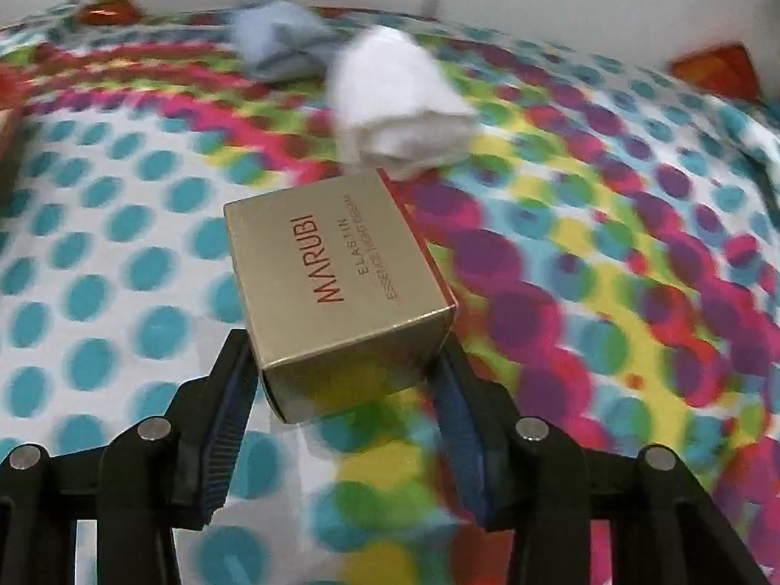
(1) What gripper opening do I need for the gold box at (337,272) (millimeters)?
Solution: 44
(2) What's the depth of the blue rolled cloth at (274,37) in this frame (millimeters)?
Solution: 239
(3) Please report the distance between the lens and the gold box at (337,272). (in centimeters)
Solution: 10.0
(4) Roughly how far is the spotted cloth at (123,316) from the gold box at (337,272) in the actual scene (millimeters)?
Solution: 120
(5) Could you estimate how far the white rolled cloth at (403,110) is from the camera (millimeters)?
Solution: 184
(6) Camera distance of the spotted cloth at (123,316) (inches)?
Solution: 6.8
